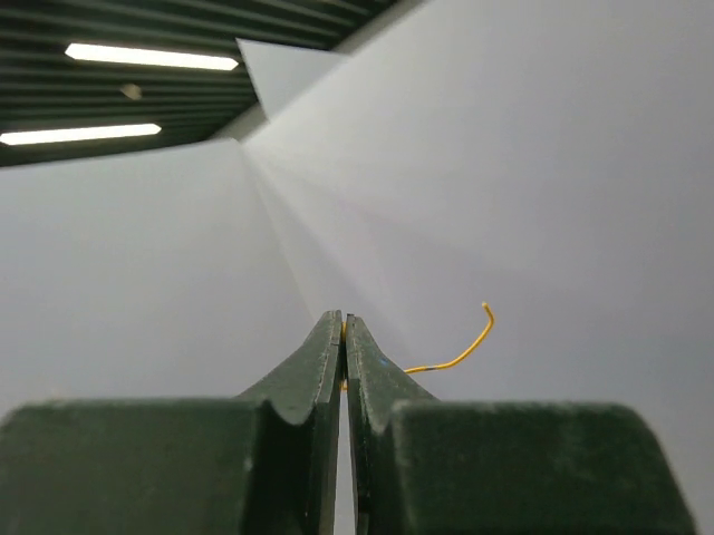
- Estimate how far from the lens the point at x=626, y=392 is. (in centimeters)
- About 64.1cm
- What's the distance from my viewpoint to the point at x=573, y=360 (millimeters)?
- About 662mm
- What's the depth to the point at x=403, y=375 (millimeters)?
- About 90mm
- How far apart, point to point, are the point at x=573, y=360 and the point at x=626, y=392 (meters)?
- About 0.084m
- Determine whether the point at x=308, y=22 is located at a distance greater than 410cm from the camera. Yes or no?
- No
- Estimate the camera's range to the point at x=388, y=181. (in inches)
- About 28.3in
